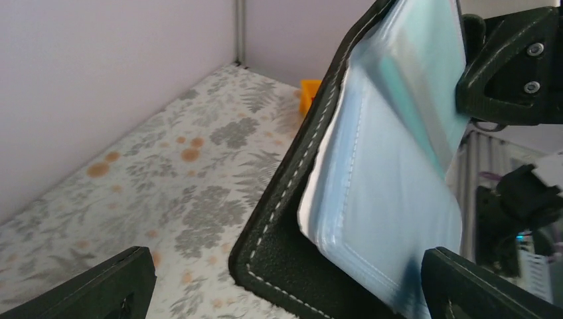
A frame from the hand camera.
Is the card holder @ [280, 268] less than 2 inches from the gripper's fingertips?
Yes.
